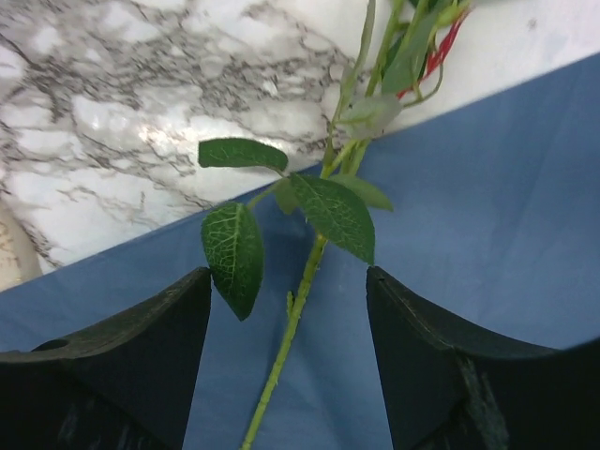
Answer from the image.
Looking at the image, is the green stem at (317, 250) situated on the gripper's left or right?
Right.
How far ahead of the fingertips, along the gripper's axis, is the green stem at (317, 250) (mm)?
About 31 mm.
